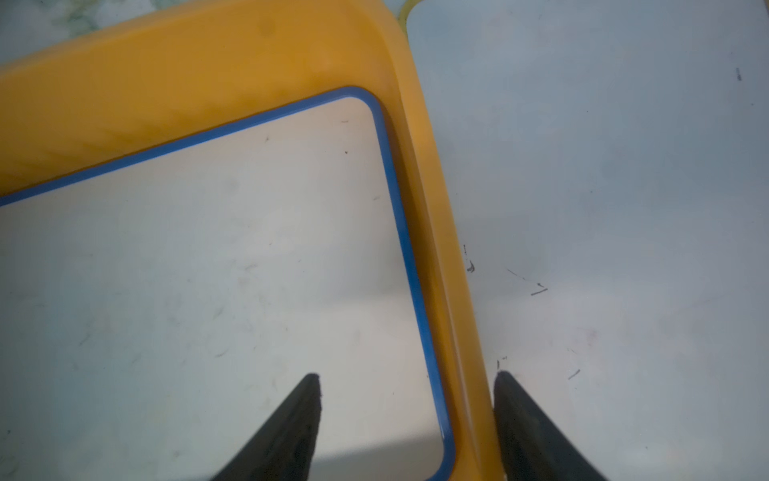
In this image, the blue strip near (356, 92) sits on the gripper's left.
The lateral correction needed for the whiteboard near (204, 274) is to the left.
Ignoring sideways offset, the blue strip near (356, 92) is ahead of the fingertips along the approach axis by 123 millimetres.
Only counting the approach direction, the whiteboard near (204, 274) is forward of the fingertip plane by 78 millimetres.
In the tool frame, the up-or-down offset from the tool line to the blue strip near (356, 92) is 88 millimetres up.
